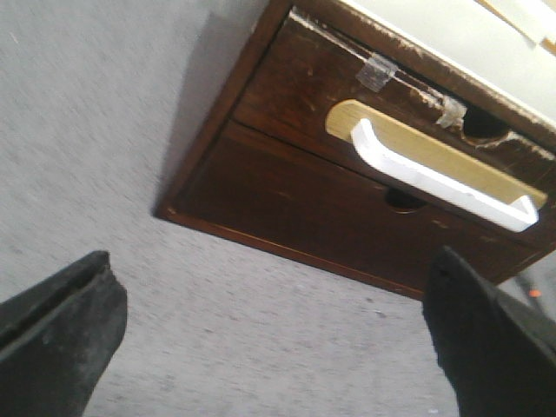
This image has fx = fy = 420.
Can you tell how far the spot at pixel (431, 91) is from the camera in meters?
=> 0.27 metres
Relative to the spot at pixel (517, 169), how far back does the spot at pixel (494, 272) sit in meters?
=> 0.09 metres
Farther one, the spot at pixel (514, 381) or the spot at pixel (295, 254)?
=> The spot at pixel (295, 254)
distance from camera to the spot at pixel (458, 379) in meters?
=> 0.08 metres
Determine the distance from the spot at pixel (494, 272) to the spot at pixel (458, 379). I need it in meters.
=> 0.36 metres
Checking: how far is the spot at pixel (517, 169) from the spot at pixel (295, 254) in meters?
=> 0.19 metres
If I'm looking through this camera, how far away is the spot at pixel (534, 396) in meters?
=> 0.07 metres
